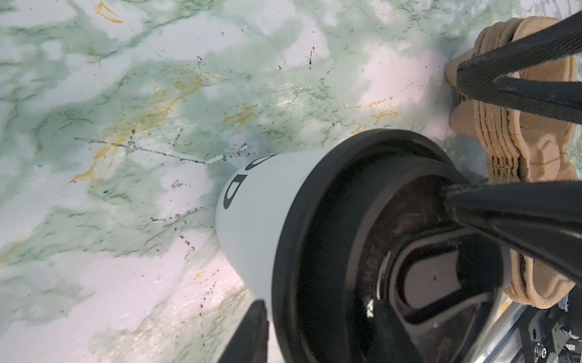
1. camera to the spot at (25, 39) distance pls
Answer in inches. Leave out the unit.
5.8
2. Which is the far one, the spot at (142, 54) or the spot at (433, 168)?
spot at (142, 54)
3. What's the camera depth reading for the spot at (391, 11) in inches? Leave out the unit.
10.1
